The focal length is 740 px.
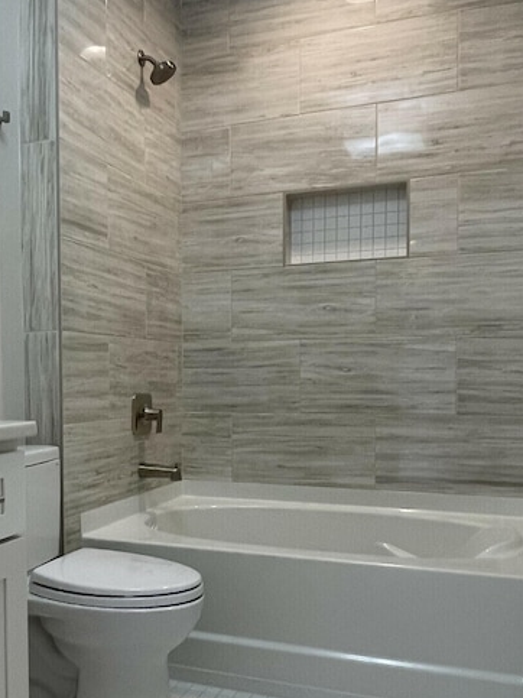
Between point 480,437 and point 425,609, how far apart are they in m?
0.85

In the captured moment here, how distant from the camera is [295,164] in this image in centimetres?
294

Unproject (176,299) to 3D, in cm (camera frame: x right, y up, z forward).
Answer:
(-35, 20, 301)

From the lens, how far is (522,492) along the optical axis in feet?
8.63

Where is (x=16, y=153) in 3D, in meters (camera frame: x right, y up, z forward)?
(-0.73, 0.58, 2.20)

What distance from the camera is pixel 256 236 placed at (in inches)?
117

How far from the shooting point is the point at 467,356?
107 inches

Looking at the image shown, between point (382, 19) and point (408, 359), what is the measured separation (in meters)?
1.24

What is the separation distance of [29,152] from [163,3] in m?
1.12

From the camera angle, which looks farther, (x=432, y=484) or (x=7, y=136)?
(x=432, y=484)

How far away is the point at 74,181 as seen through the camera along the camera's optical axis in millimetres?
2263

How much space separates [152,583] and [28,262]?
1.05 metres

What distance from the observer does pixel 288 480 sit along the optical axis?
2.88m

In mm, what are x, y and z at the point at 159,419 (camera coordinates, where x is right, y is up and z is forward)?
(-377, -263, 2683)

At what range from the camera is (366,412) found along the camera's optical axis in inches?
111

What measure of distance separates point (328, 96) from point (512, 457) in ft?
4.89

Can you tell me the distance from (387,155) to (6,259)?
1459 mm

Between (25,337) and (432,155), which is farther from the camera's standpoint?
(432,155)

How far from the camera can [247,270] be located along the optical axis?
9.78ft

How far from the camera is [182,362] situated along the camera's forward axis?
304 centimetres

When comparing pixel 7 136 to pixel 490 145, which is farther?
pixel 490 145
